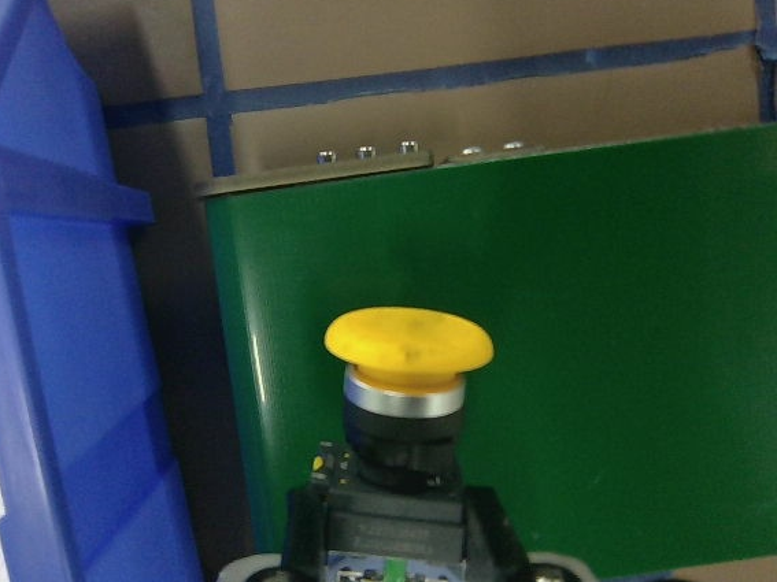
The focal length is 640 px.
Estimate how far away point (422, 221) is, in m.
0.21
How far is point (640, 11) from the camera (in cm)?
28.0
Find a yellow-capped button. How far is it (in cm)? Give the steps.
Location: (413, 351)
Edges: (324, 342), (491, 357)
Size in pixels = √((491 - 324)² + (357 - 342)²) = 168 px
Actual size ≈ 4.3 cm
Depth = focal length × actual size / size in pixels = 640 × 4.3 / 168 = 16.4 cm
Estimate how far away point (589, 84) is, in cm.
28.2
